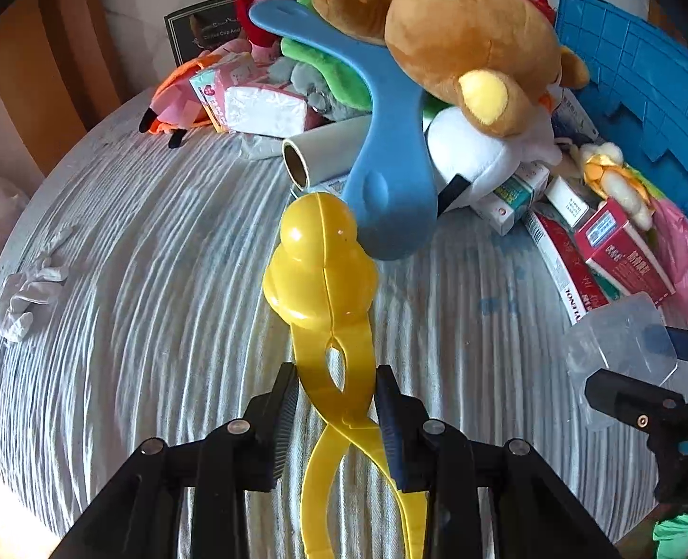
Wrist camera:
From the camera's point of view, is the point at <467, 413> more than 0.1 meters away? yep
Is the point at <137, 334> more distant from the camera than 0.3 meters? nope
The point at <302, 77> and the point at <249, 367>: distance (m)? approximately 0.223 meters
Where along the depth axis is the point at <167, 420>, counting from the camera (m)? approximately 0.125 meters
Please report the distance between the lens and the point at <302, 77>. (in m) approximately 0.198 meters
Quick one: depth of the point at <221, 515> (m)? approximately 0.043 meters
How far off is the point at <221, 515> from the point at <167, 420> (m)? approximately 0.112 meters
What depth would a depth sensor at the camera report for the point at <249, 367> (m)? approximately 0.145 meters
